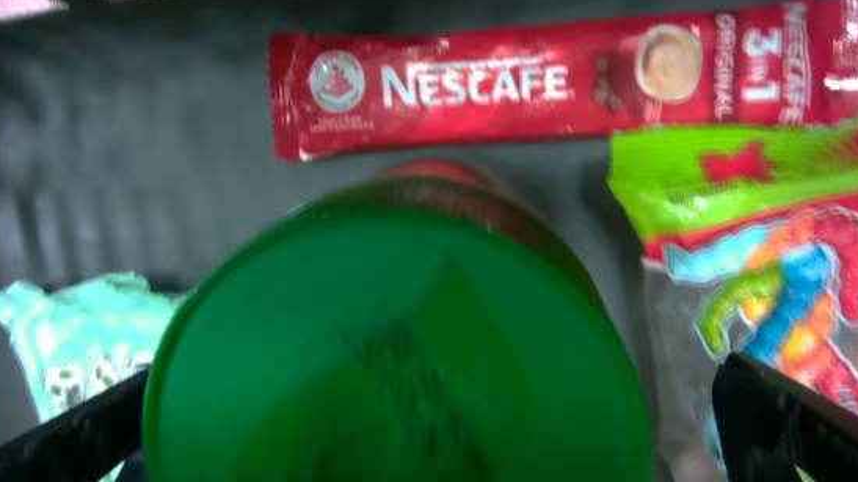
(1) On which side, left or right, of the fingers is the colourful packet at (767, 65)? Reply in plain English.
Solution: In the photo, the colourful packet at (767, 65) is found to the right of the gripper.
(2) How much should the hand move up or down, in its own frame, to line up with the colourful packet at (767, 65)? Give it in inches. A rough figure will do. Reply in plain English.
Solution: The up/down offset of the colourful packet at (767, 65) from the tool axis, in the gripper's frame, is 2 in up.
(3) How far does the arm still need to advance before the fingertips are even with the colourful packet at (767, 65)? Give it in inches. A rough figure will do. Reply in plain English.
Solution: The gripper's remaining advance to be level with the colourful packet at (767, 65) is 2 in.
